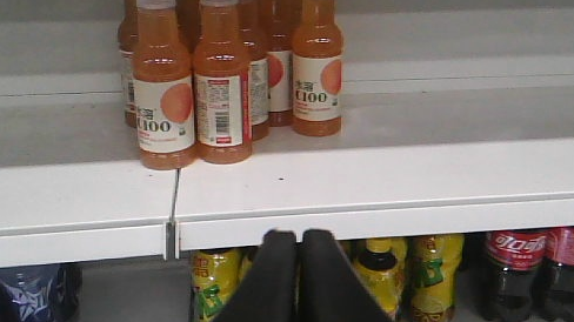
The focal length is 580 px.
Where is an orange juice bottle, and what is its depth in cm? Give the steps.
Location: (222, 58)
Opposite edges: (196, 74), (248, 73)
Span in the image = sqrt((248 - 196)^2 + (74 - 73)^2) = 52 px
True span: about 5.7 cm
Depth = focal length * true span / span in the image = 580 * 5.7 / 52 = 63.6 cm
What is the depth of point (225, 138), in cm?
65.8
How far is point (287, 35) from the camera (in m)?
0.74
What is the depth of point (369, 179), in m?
0.64
